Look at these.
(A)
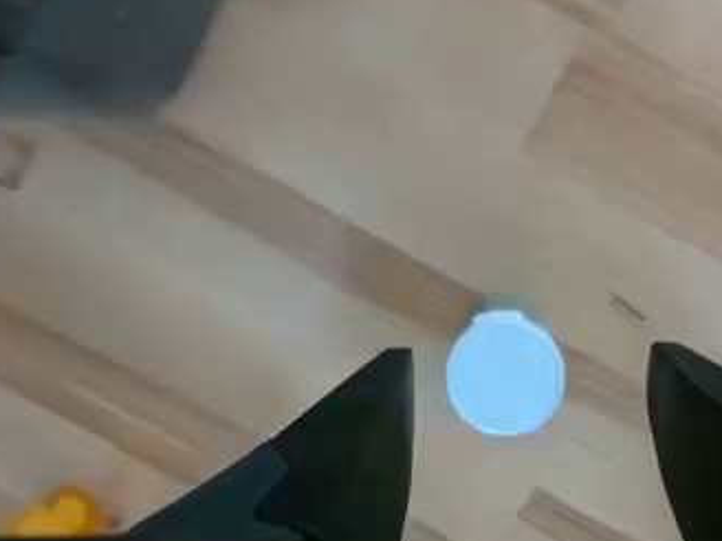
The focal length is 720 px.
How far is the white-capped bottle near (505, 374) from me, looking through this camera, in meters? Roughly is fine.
0.15m
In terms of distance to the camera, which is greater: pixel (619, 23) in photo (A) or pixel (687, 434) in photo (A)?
Pixel (619, 23) in photo (A)
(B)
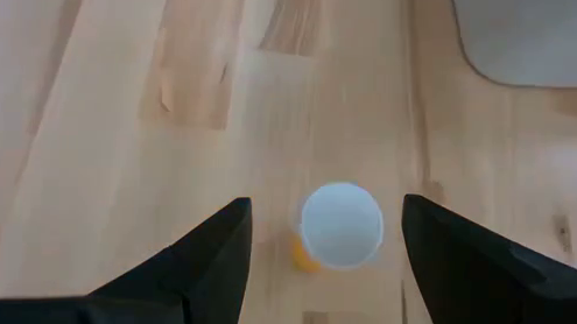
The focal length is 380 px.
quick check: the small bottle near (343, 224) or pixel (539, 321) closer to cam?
Pixel (539, 321)
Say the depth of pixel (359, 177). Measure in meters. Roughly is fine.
0.18m
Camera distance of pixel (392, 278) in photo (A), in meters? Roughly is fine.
0.22m
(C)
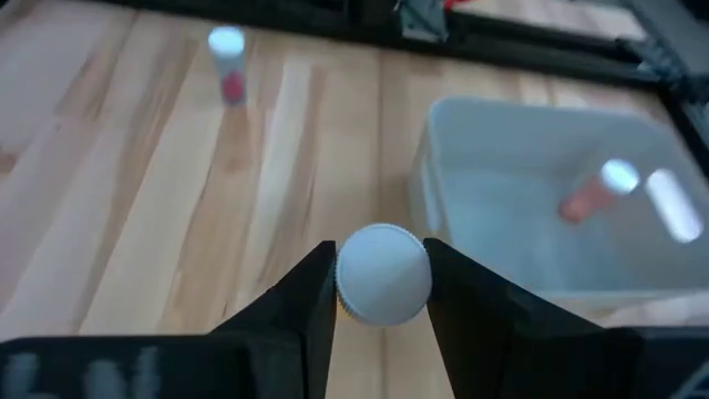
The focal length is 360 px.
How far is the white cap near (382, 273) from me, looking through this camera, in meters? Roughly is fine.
0.10m
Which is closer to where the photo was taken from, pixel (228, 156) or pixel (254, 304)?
Pixel (254, 304)
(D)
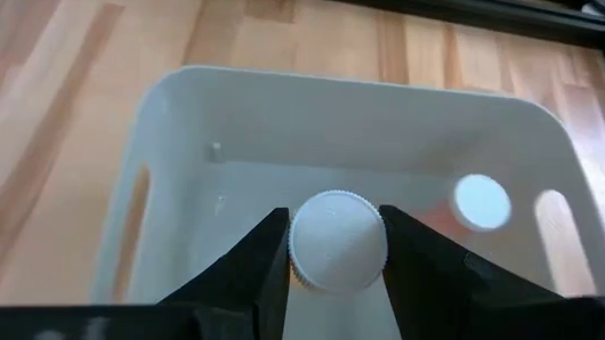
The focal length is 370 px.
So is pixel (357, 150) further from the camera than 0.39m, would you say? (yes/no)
No
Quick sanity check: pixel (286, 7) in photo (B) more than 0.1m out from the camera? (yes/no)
Yes
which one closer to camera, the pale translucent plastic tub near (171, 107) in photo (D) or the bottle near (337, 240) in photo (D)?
The bottle
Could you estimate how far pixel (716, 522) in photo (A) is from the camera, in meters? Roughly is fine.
0.08m
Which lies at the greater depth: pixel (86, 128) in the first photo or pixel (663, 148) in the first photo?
Pixel (86, 128) in the first photo
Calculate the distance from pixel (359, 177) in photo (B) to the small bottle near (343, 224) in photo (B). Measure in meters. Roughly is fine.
0.07m
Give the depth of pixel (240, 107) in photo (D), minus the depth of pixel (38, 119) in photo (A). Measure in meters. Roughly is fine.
-0.06m
